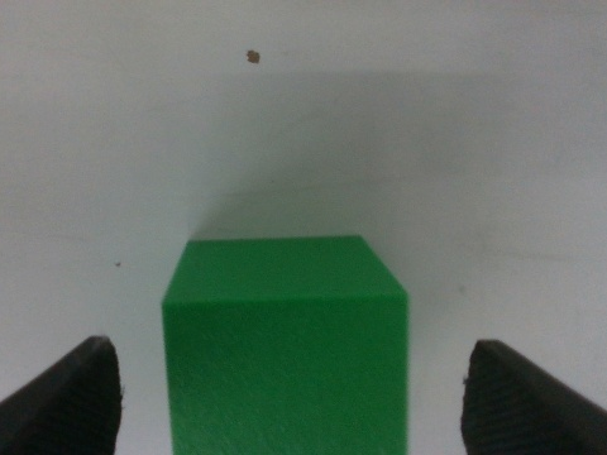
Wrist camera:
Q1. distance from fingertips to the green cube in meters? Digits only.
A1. 0.008

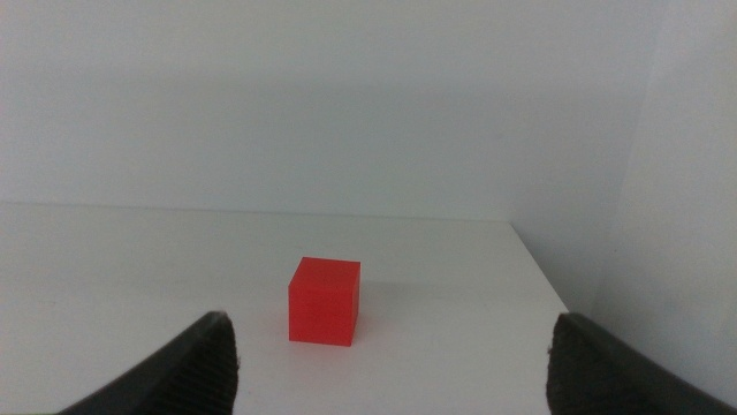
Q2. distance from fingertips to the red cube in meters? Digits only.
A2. 0.293

